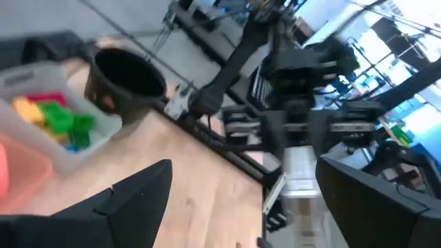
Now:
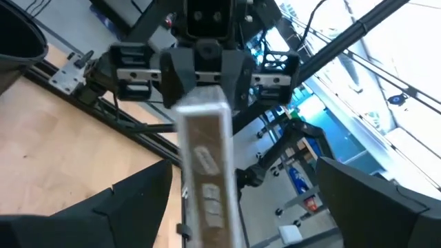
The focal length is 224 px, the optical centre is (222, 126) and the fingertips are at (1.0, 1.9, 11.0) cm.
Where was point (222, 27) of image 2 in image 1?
[306, 88]
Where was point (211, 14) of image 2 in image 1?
[299, 79]
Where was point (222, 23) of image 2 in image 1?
[306, 85]
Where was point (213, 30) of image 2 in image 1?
[298, 90]
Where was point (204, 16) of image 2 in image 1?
[293, 82]
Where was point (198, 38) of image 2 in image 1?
[287, 98]
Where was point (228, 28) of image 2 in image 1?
[310, 88]
